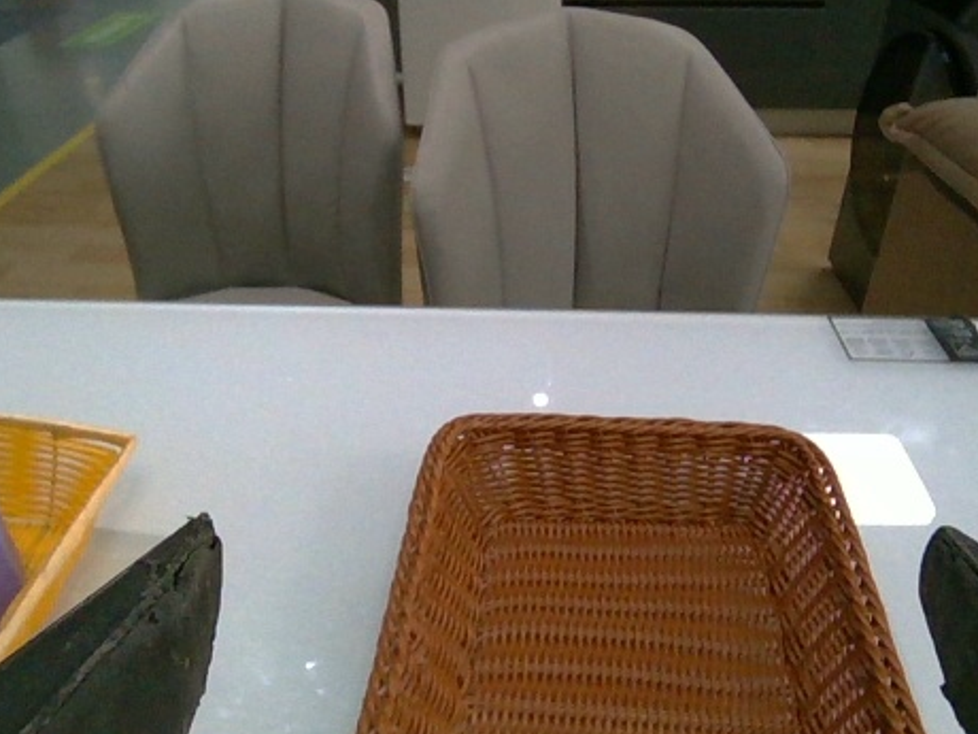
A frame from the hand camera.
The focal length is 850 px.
Q1. In which direction and by how much should the end effector translate sideways to align with the brown basket at <636, 658>?
A1. 6.6 centimetres right

Q2. vertical offset, wrist-cam image, gripper line to the brown basket at <636, 658>
A2. 31.0 centimetres down

Q3. Approach-axis distance from fingertips to the brown basket at <636, 658>, please.
A3. 24.8 centimetres

